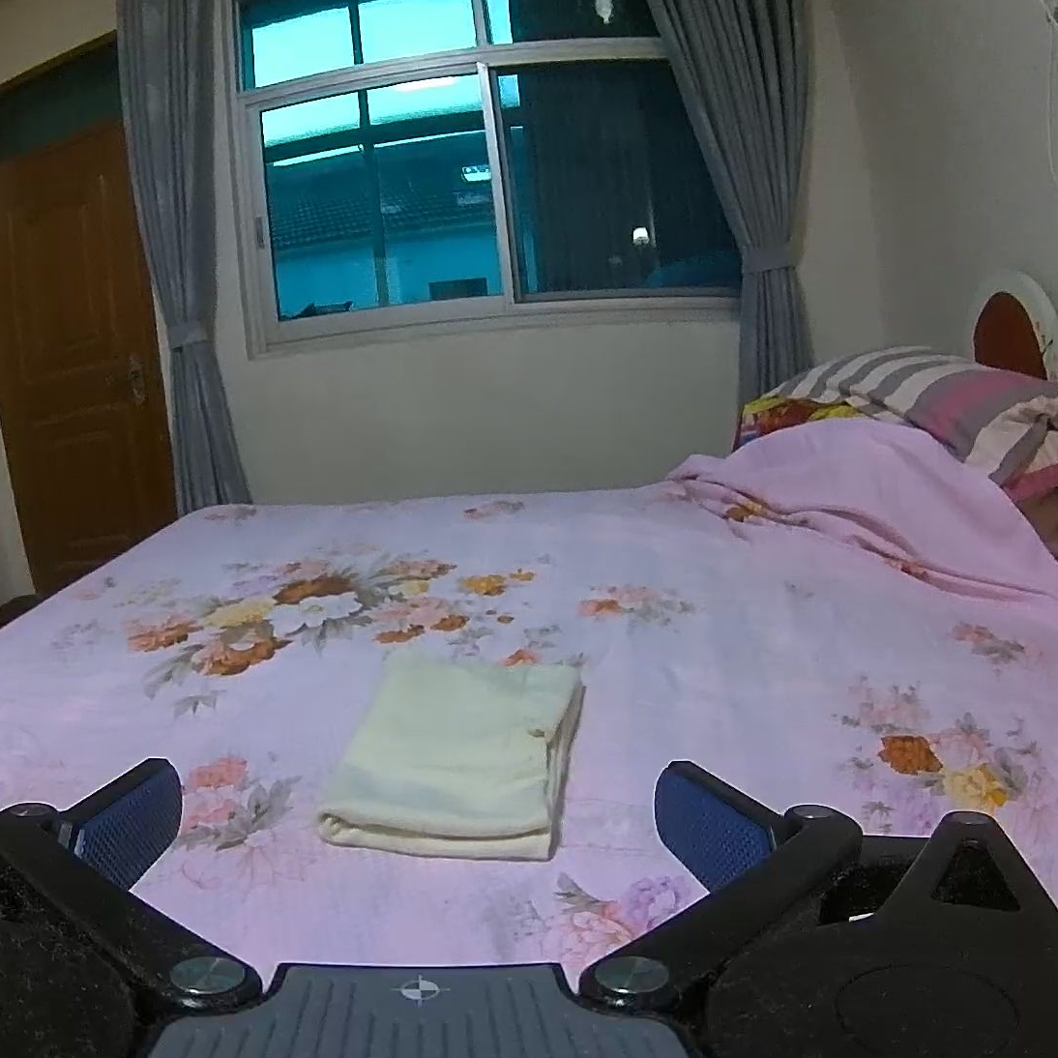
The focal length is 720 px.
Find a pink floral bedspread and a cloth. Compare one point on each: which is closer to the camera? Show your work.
Pink floral bedspread: at (832, 616), depth ≈ 76.8 cm
Cloth: at (455, 760), depth ≈ 58.0 cm
Comparison: 58.0 < 76.8
Answer: cloth
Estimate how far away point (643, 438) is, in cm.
208.7
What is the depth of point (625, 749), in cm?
58.2
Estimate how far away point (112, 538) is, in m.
2.507
